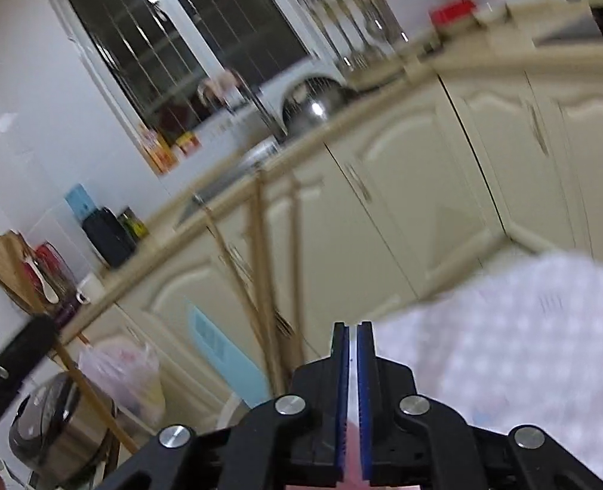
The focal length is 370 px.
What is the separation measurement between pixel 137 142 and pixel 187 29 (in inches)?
22.23

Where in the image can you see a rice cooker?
[51, 428]

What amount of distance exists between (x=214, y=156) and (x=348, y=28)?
0.837 m

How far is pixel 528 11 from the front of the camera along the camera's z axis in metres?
1.025

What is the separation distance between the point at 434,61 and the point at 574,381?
1152 mm

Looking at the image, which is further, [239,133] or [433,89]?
[239,133]

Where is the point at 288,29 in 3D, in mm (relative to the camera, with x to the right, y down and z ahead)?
(-89, -996, 1509)

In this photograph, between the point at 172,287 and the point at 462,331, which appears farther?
the point at 172,287

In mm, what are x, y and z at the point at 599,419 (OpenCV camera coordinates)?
(195, 122, 167)

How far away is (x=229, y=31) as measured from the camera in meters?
1.475

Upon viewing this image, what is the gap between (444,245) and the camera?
1.259 m

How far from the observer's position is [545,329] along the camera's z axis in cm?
25.3

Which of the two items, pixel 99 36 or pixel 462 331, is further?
pixel 99 36

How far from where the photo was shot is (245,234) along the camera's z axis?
1.119 metres

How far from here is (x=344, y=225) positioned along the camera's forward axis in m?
1.162

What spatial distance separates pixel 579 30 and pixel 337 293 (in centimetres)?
107.9

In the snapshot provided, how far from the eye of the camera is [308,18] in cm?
143.2

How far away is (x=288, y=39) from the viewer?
5.022 ft
